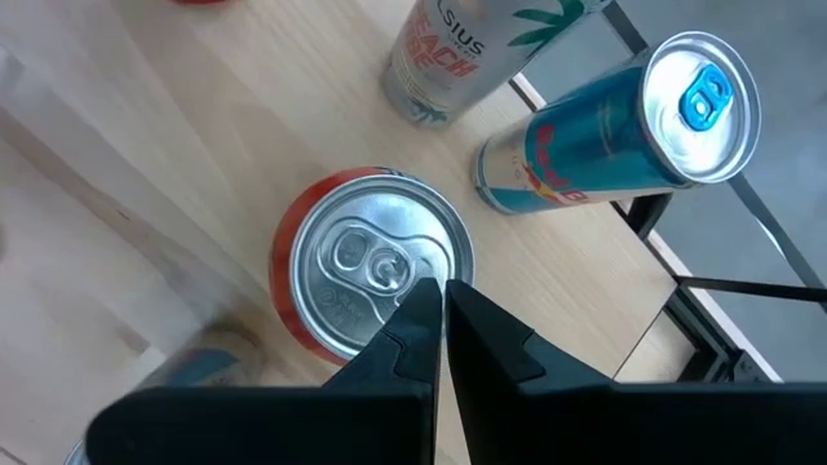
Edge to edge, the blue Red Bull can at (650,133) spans 1.9 inches.
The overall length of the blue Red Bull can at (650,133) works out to 5.1 inches.
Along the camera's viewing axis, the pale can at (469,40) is 6.1 inches out.
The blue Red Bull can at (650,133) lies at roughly 5.3 inches from the camera.
